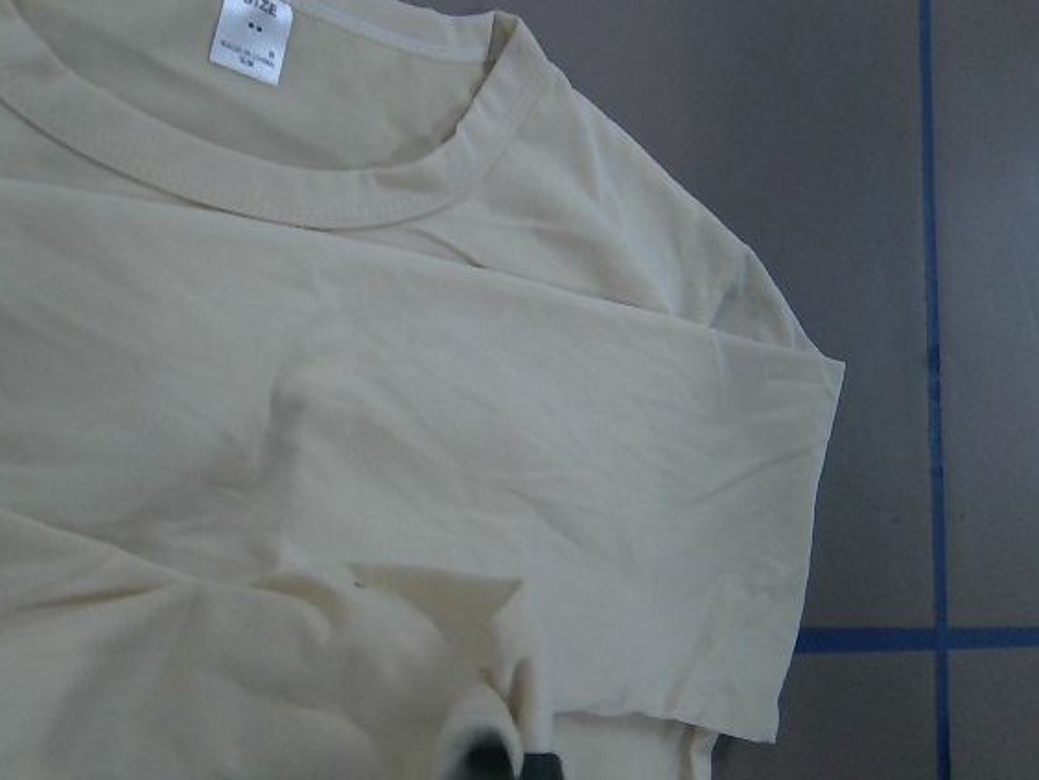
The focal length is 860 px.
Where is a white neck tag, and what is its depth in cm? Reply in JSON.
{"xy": [255, 23], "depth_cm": 24.6}
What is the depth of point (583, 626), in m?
0.275
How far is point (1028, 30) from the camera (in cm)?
52.5
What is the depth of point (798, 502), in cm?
33.2
